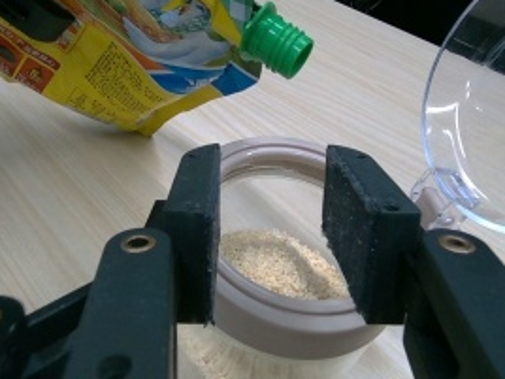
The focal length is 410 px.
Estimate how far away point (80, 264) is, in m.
0.212
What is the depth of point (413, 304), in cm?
7.0
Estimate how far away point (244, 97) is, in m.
0.358
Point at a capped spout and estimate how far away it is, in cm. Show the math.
Pixel: (274, 40)
Opposite edges: (248, 25), (306, 60)
Span in the image = sqrt((306 - 248)^2 + (60 - 25)^2) = 68 px
Actual span: about 2.9 cm
Distance from the camera = focal length * actual span / span in the image = 410 * 2.9 / 68 = 17.5 cm
